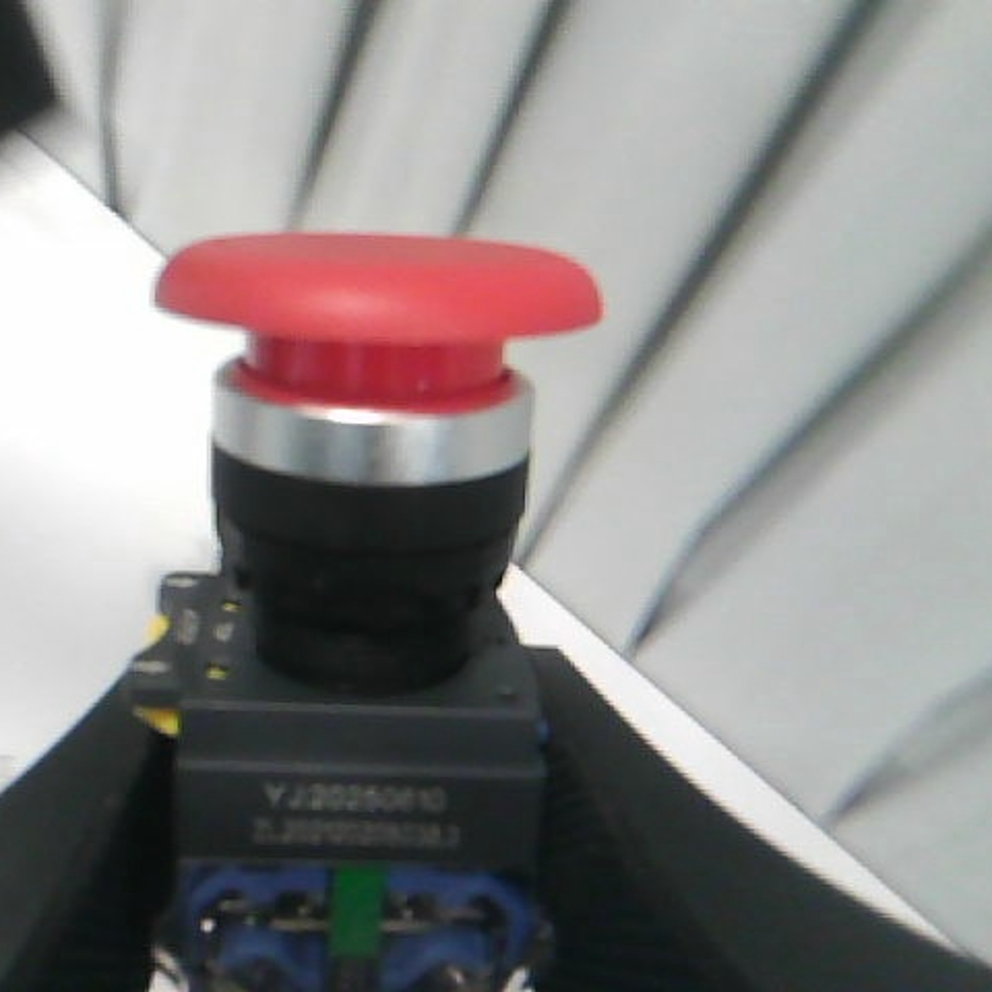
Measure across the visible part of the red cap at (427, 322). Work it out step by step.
True size ~ 3.2 cm
Endpoints: (186, 314), (578, 327)
Size in pixels = sqrt((578 - 186)**2 + (327 - 314)**2) = 392 px
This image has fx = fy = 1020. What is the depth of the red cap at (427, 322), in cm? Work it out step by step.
Distance from the camera = focal length * true size / size in pixels = 1020 * 3.2 / 392 = 8.3 cm
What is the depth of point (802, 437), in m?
0.46
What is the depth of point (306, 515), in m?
0.08
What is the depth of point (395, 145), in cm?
53.5
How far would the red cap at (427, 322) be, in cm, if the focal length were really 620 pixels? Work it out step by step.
Distance from the camera = focal length * true size / size in pixels = 620 * 3.2 / 392 = 5.1 cm
